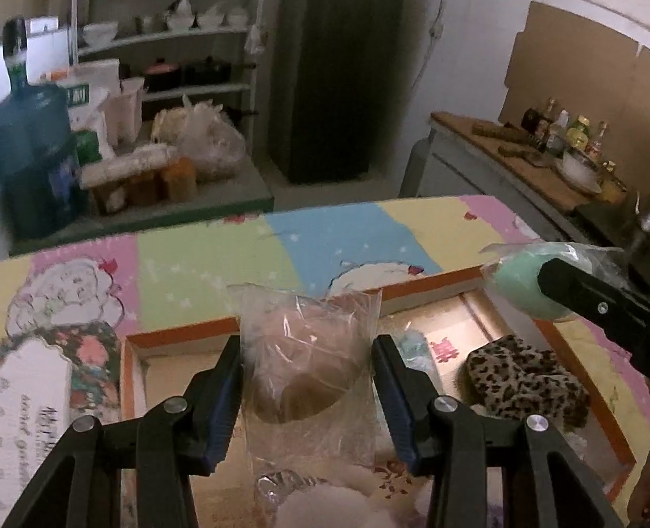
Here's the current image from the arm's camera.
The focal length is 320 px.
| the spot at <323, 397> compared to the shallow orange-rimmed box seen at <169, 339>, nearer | The spot at <323, 397>. |
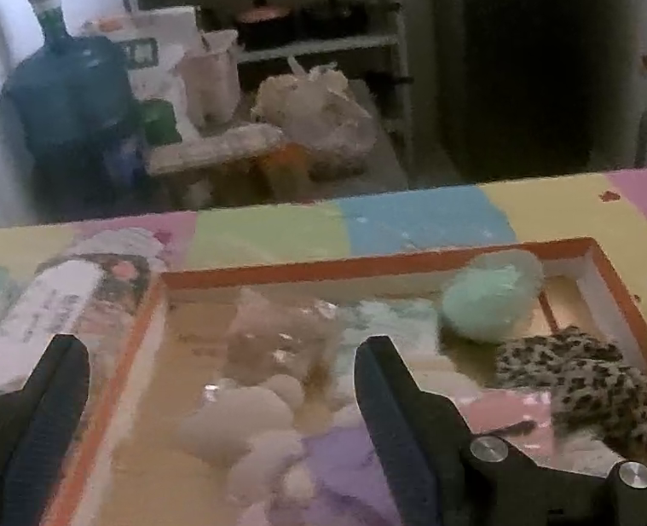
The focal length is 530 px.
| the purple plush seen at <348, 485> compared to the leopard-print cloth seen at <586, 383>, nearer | The purple plush. |
